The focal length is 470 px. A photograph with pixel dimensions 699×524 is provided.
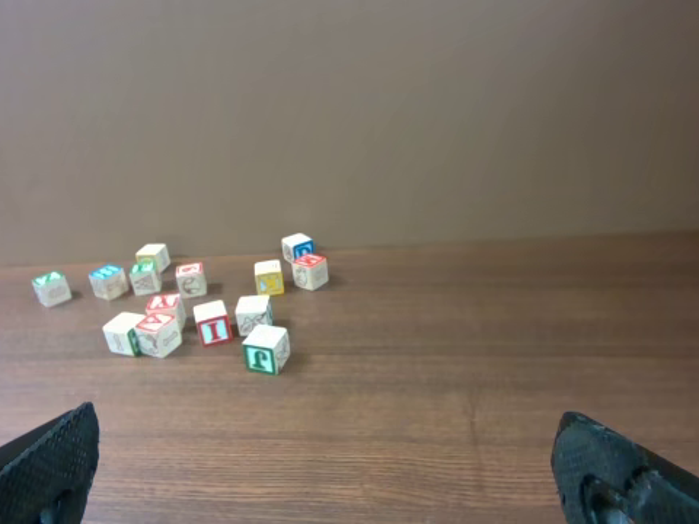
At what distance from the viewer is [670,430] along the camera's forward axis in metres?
0.33

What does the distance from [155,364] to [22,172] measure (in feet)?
1.26

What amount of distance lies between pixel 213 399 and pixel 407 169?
36.2 cm

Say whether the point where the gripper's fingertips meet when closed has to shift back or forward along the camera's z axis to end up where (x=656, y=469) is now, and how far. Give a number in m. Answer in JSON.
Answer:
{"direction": "back", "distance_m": 0.024}

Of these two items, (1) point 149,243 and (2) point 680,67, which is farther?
(1) point 149,243

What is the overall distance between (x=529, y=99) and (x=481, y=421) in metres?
0.39

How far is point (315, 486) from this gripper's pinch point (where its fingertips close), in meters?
0.23

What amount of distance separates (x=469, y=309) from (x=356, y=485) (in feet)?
0.77

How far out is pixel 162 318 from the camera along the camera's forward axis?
17.66 inches

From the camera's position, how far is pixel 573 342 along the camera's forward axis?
0.42 m

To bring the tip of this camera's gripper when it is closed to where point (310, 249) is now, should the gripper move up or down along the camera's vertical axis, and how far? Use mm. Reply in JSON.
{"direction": "up", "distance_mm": 50}

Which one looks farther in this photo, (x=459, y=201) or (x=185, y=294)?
(x=459, y=201)

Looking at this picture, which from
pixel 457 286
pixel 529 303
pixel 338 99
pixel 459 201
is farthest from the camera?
pixel 459 201

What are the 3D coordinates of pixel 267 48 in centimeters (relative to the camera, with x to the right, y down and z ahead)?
(-9.5, -24.6, 53.8)

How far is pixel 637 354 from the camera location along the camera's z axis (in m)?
0.40

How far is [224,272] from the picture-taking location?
59.3 cm

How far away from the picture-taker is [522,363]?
0.40 metres

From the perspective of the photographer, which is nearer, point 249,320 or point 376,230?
point 249,320

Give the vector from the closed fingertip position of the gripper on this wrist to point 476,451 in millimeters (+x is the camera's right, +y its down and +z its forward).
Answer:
(90, 93, 225)

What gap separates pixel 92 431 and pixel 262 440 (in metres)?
0.27

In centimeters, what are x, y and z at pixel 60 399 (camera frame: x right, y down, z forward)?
(-24.9, 11.9, 39.3)

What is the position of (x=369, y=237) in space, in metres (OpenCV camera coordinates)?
(0.026, -0.032, 0.636)

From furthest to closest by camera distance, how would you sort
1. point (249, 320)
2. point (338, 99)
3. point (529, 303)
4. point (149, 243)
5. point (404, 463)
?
1. point (149, 243)
2. point (338, 99)
3. point (529, 303)
4. point (249, 320)
5. point (404, 463)

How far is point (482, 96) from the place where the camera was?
555mm

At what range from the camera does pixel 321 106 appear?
564 millimetres

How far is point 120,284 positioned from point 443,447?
42.4 cm

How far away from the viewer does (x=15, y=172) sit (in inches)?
24.03
